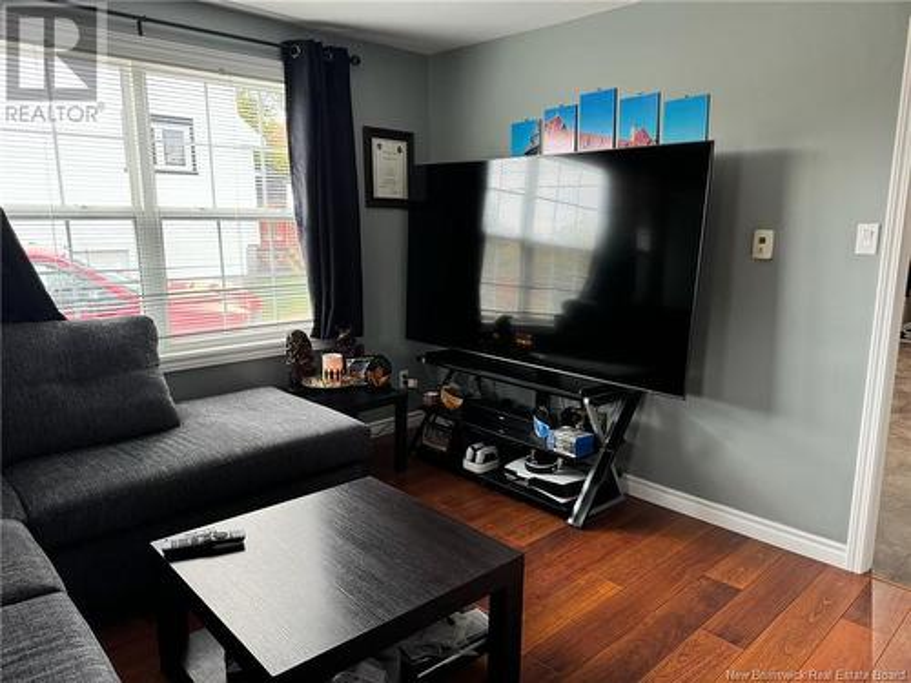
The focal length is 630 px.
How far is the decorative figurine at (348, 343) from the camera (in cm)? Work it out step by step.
Edge pixels: (331, 350), (365, 350)
True size across the line of sight ≈ 17.8 cm
Size in the image = 365 − 331 = 34 px
Depth = focal length × true size / size in the image = 630 × 17.8 / 34 = 329.8 cm
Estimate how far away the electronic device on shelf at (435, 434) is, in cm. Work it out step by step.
Edge pixels: (437, 415), (437, 452)
True size across the line of sight ≈ 19.0 cm
Size in the image = 452 − 415 = 37 px
Depth = focal length × true size / size in the image = 630 × 19.0 / 37 = 323.5 cm
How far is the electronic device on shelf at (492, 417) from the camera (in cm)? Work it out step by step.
Edge pixels: (460, 411), (532, 422)
True size across the line of sight ≈ 35.1 cm
Size in the image = √((532 − 460)² + (422 − 411)²) = 73 px
Depth = focal length × true size / size in the image = 630 × 35.1 / 73 = 302.9 cm
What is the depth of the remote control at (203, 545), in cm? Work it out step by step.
Edge pixels: (161, 550), (245, 539)
True size across the line of sight ≈ 21.6 cm
Size in the image = √((245 − 161)² + (550 − 539)²) = 85 px
Depth = focal length × true size / size in the image = 630 × 21.6 / 85 = 160.1 cm
